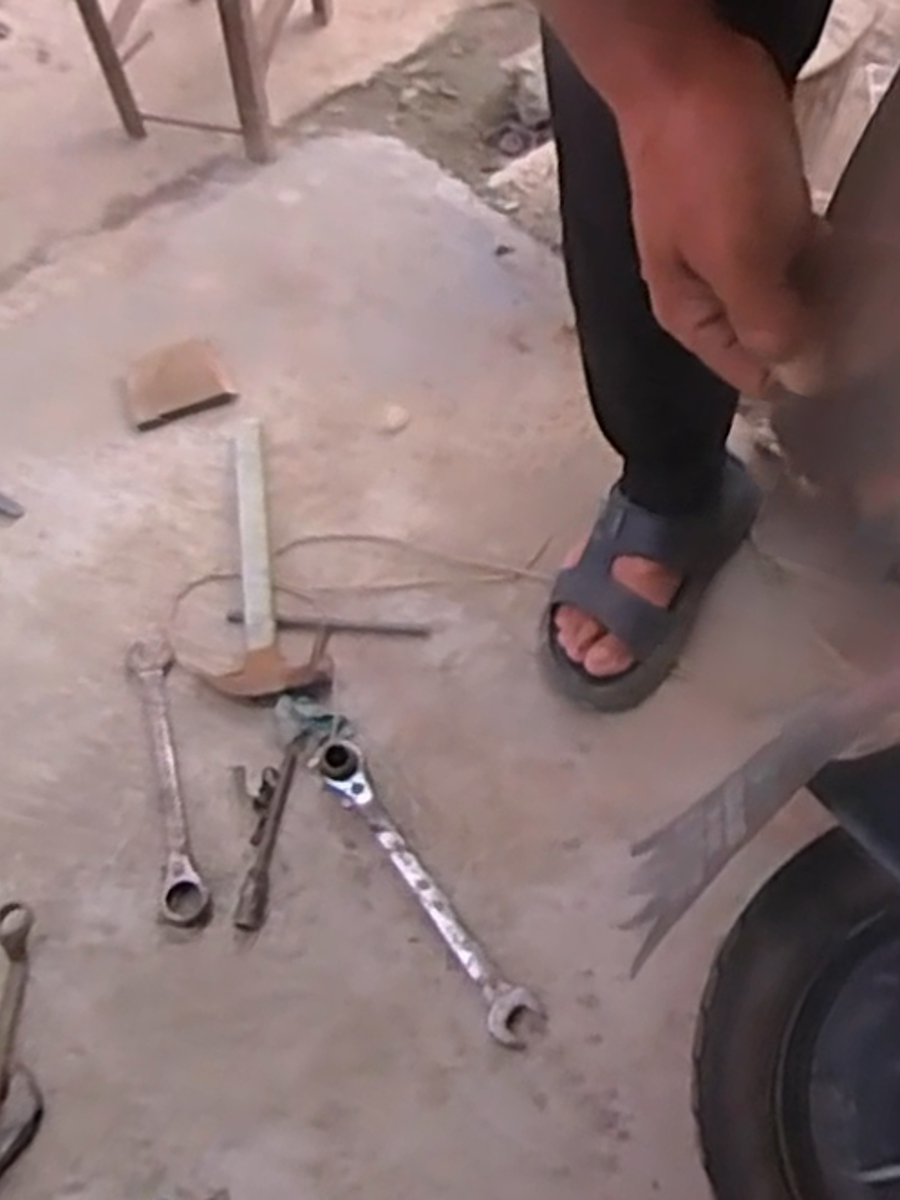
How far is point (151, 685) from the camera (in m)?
1.00
